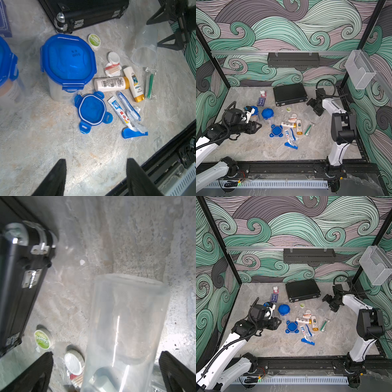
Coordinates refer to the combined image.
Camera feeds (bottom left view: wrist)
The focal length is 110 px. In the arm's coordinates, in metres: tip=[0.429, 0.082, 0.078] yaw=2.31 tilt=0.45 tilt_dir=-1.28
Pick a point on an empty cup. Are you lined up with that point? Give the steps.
Empty cup: pixel (126, 325)
Spot straight below the gripper: (124, 320)
Error right in the image ≈ 0.002 m
Error up in the image ≈ -0.006 m
Image right, in the arm's axes = (cos(yaw), sin(yaw)) = (cos(2.31), sin(2.31)) = (-0.674, 0.739)
Image up, in the arm's axes = (-sin(yaw), cos(yaw)) = (-0.739, -0.674)
Move = error right × image right + error up × image up = 0.002 × (-0.674, 0.739) + (-0.006) × (-0.739, -0.674) = (0.003, 0.006) m
New position = tip + move = (0.429, 0.082) + (0.003, 0.006) = (0.432, 0.088) m
Length of the move = √(0.003² + 0.006²) = 0.007 m
Lined up (within 0.02 m)? 0.007 < 0.02, so yes
